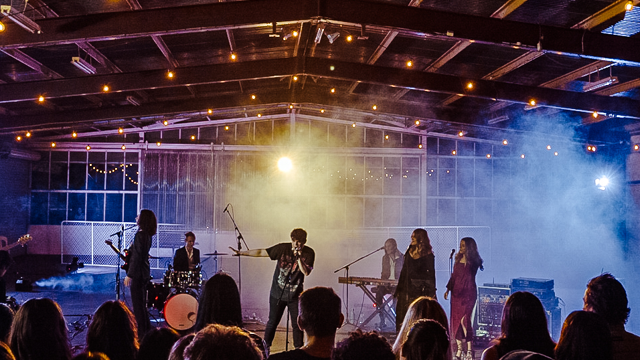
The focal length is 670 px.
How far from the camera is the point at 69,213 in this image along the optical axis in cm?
1708

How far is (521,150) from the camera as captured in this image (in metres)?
17.0

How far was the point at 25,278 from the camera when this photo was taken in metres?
16.3

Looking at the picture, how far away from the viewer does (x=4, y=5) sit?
731 centimetres

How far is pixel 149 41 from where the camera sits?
9976mm

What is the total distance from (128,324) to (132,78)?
28.7 feet

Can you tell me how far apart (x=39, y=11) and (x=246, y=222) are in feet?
28.8

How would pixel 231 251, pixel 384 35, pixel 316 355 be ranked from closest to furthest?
pixel 316 355 → pixel 384 35 → pixel 231 251

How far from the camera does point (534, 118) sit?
15.7 metres

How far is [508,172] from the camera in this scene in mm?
17026

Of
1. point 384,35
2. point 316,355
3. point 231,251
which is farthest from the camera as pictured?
point 231,251

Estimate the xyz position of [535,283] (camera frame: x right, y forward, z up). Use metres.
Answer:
(3.51, 11.38, -1.66)

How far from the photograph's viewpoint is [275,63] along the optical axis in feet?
38.6

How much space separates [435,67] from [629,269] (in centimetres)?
878

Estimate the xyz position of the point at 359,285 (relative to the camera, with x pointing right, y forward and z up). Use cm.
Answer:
(69, 1248, -189)

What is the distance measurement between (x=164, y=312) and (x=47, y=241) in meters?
8.88

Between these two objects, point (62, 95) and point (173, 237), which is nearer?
point (62, 95)

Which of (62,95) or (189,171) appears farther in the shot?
(189,171)

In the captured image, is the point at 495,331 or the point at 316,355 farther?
the point at 495,331

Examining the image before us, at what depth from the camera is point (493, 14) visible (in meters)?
8.63

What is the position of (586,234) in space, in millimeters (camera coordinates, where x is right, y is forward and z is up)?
(6746, 17660, -1347)

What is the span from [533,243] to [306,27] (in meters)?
9.72

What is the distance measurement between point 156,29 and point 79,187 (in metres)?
10.1
